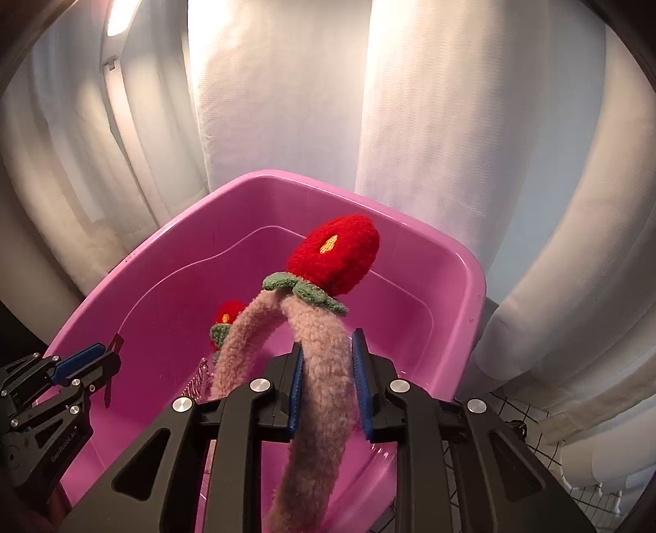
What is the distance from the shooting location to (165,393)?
0.24 meters

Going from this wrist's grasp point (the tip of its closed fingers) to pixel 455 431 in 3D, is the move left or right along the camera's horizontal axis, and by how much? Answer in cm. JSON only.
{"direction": "right", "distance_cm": 3.9}

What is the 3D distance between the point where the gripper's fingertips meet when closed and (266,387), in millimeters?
56

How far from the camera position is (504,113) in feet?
0.28

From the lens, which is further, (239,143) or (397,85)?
(239,143)

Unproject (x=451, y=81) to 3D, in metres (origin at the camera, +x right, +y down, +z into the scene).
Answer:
(0.067, -0.109, 0.095)

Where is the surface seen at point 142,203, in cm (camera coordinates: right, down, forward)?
(-34.4, -14.0, 36.1)

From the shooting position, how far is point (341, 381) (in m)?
0.10

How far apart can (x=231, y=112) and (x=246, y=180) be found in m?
0.07

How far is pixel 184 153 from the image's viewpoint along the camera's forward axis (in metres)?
0.39

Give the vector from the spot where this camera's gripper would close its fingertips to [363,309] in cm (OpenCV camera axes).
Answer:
(3.6, -0.3, 14.6)

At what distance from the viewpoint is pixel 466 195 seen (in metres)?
0.14

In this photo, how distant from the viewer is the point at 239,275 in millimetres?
284

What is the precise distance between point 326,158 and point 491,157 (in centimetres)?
19.4

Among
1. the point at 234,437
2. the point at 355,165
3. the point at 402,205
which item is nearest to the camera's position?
the point at 234,437

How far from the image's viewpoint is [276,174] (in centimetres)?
23.5

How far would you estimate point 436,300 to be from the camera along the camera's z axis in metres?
0.20

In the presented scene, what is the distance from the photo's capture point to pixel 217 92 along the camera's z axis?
0.17 metres

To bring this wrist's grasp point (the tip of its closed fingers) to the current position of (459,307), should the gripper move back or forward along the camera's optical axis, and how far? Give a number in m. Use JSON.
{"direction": "forward", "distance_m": 0.021}

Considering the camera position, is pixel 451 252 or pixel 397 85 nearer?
pixel 397 85

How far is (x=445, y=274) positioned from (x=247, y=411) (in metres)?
0.16

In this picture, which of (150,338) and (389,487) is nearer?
(389,487)

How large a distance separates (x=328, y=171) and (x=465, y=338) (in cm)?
22.9

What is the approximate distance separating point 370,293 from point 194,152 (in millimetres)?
433

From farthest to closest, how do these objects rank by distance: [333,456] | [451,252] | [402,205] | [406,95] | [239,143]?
[239,143] → [402,205] → [451,252] → [406,95] → [333,456]

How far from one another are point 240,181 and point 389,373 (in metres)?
0.22

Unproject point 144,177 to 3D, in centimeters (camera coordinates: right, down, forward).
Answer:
(-31.1, -17.0, 31.7)
